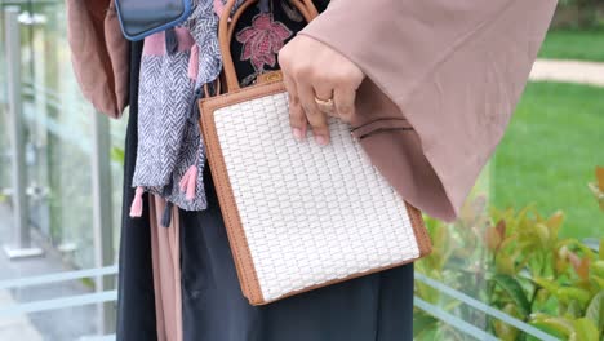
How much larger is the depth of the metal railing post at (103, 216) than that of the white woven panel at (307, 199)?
Approximately 2.32 metres.
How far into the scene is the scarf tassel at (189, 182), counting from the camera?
Approximately 1.79 metres.
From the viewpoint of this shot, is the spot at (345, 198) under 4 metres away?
Yes.
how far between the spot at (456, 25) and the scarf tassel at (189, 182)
Approximately 0.37 metres.
